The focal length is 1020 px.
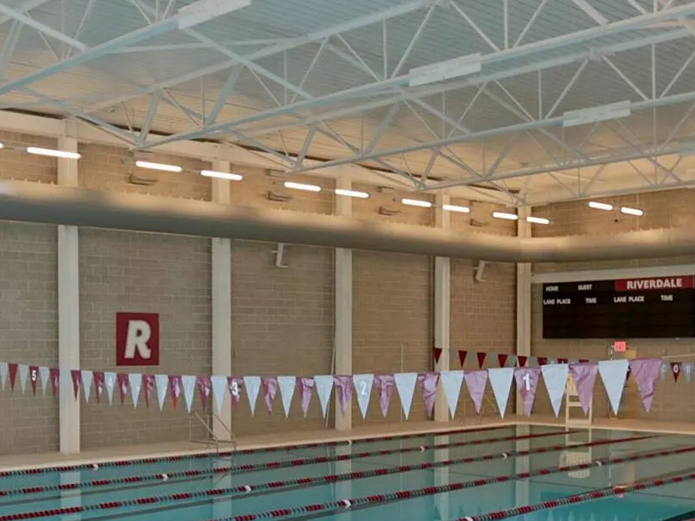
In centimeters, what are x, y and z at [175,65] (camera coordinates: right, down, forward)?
(-212, -237, 1221)

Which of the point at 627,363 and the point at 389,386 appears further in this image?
the point at 389,386

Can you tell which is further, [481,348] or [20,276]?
[481,348]

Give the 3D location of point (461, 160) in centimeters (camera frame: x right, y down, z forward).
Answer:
(204, -187, 1950)

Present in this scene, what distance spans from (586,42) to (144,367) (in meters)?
7.98

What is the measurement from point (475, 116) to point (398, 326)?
540 centimetres

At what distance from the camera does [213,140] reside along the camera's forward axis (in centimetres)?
1643

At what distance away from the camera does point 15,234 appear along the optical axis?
13.9 metres

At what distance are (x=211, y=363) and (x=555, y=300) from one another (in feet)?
28.7

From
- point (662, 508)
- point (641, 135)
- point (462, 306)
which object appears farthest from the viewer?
point (462, 306)

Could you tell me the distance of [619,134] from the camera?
1748 centimetres

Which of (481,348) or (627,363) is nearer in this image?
(627,363)

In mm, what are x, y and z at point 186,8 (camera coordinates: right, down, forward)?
(-1334, -2059, 8220)

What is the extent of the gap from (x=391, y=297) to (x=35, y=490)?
9.59m

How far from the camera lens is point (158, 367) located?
1560 cm

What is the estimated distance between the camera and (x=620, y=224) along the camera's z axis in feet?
72.5

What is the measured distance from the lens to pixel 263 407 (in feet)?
57.3

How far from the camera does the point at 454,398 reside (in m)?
11.5

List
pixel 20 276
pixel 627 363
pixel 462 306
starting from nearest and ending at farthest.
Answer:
pixel 627 363
pixel 20 276
pixel 462 306

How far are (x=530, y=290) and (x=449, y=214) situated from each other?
267 centimetres

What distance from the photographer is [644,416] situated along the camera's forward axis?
21.3 meters

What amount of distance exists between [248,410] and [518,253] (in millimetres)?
6197

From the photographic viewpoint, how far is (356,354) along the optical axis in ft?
61.9
